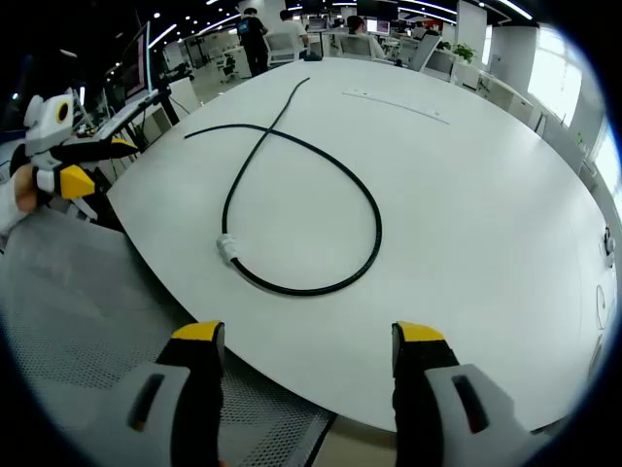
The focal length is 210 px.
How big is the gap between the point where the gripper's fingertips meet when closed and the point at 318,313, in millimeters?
57

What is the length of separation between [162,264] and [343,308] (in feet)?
0.775

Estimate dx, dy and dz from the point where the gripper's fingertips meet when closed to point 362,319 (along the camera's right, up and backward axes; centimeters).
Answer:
(4.4, -1.6, -4.8)

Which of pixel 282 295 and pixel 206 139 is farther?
pixel 206 139

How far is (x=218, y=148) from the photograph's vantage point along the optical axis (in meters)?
0.352

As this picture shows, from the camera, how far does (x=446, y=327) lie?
0.156 m

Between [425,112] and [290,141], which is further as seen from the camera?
[425,112]

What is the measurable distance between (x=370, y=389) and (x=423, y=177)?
0.906ft

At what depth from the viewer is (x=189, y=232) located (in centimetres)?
24.7

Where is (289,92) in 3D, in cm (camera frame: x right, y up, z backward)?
(-6.1, 40.2, -47.9)

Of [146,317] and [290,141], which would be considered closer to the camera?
[146,317]

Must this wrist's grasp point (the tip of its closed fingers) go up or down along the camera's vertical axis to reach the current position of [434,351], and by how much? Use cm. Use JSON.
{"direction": "up", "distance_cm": 1.7}

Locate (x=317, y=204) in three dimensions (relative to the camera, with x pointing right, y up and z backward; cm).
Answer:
(0.8, 3.7, -24.9)

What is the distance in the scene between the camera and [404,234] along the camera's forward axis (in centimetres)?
21.5

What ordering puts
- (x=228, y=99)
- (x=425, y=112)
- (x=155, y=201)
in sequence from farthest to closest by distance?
(x=228, y=99) > (x=425, y=112) > (x=155, y=201)

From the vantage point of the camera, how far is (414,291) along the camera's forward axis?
0.181 metres

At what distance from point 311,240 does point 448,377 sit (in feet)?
0.623

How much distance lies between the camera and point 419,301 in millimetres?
175

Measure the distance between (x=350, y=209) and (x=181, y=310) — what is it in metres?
0.237

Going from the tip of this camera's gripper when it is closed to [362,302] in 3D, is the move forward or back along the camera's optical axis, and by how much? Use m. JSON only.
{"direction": "forward", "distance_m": 0.057}

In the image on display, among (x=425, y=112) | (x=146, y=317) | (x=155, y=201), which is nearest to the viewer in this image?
(x=146, y=317)

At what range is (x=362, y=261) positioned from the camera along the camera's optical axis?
205 millimetres

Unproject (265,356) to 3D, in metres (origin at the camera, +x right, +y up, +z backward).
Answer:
(-0.041, -0.112, -0.162)

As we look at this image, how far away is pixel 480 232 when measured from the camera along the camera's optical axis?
20.5 centimetres

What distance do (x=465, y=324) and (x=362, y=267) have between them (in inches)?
5.18

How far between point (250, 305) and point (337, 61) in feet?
3.521

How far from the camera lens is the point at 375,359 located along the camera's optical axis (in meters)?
0.152
